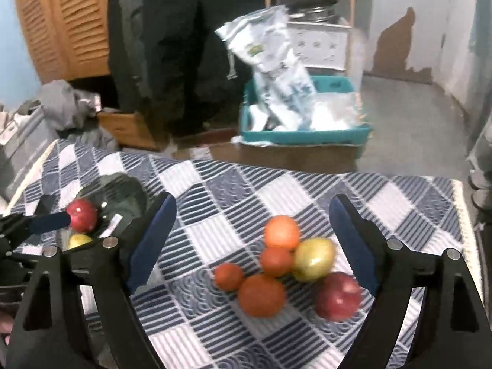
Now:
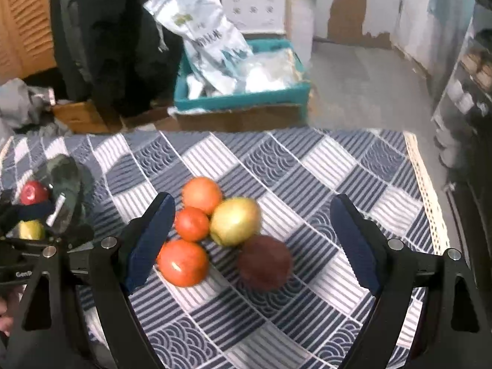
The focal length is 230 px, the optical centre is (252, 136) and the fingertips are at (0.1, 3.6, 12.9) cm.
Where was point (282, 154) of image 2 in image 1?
[352, 197]
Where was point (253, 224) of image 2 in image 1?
[331, 262]
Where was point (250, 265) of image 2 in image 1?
[322, 298]
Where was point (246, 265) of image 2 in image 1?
[318, 299]
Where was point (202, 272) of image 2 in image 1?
[277, 304]
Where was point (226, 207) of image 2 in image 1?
[308, 246]
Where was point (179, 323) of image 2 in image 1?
[251, 350]
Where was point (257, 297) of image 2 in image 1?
[324, 325]
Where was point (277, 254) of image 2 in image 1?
[347, 289]
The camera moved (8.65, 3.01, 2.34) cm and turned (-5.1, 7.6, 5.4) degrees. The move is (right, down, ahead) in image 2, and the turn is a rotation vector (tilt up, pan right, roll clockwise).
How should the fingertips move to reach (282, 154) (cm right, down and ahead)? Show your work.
Same point in image 1: (352, 197)
Lens distortion: too large to triangulate
Depth: about 39.1 cm
Right of the camera: about 5.3 cm
Down from the camera: about 3.1 cm
Offset = (right, down, depth) - fingertips = (5.3, 3.1, 39.1) - (0.1, 3.6, 12.9) = (5.2, -0.5, 26.2) cm
Between the fingers? no
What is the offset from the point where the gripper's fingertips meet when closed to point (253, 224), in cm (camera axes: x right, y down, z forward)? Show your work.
Same point in image 1: (331, 262)
Lens distortion: too large to triangulate
Depth: about 27.2 cm
Right of the camera: about 0.2 cm
Down from the camera: about 10.9 cm
Offset = (right, down, depth) - fingertips = (0.2, 10.9, 27.2) - (0.1, 3.6, 12.9) = (0.1, 7.3, 14.3) cm
Between the fingers? no
